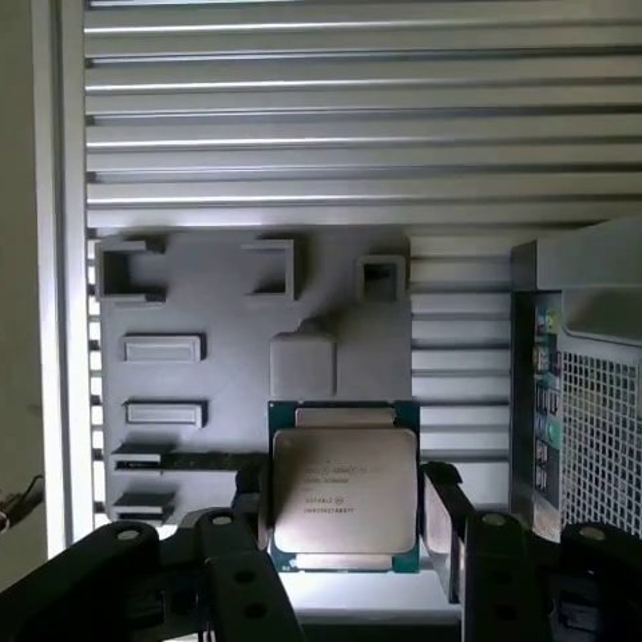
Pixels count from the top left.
Tell me the distance between the grey holder block seen at <119, 286> and the small square silver-topped cpu seen at <345, 482>. Report lengths in cm. A rough figure will do.
approx. 26 cm
What would you say the width of the small square silver-topped cpu seen at <345, 482> is? Report lengths in cm. A rough figure will do.
approx. 4 cm
Of the grey holder block seen at <119, 286> and the small square silver-topped cpu seen at <345, 482>, which has the smaller depth?
the small square silver-topped cpu
